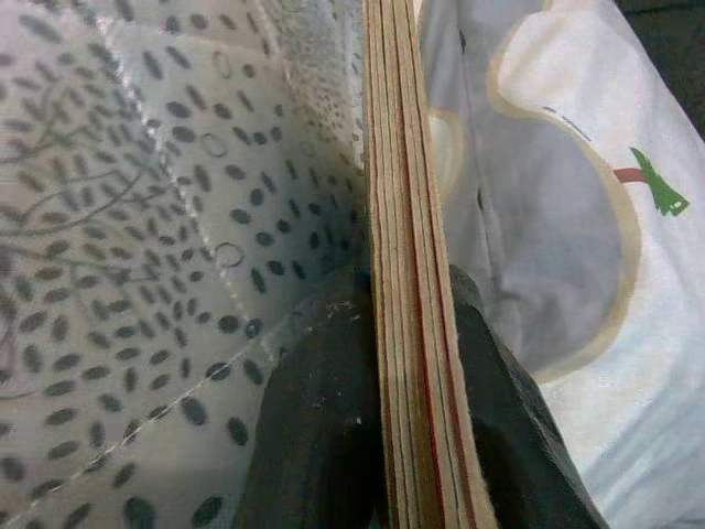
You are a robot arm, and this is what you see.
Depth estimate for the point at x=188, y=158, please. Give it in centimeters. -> 10.8 cm
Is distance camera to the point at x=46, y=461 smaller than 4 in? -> Yes
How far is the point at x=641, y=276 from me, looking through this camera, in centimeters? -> 19.8 cm
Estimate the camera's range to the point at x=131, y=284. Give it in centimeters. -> 8.5 cm
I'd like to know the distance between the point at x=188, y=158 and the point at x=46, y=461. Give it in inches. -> 2.7 in
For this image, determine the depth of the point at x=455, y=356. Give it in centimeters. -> 5.8 cm
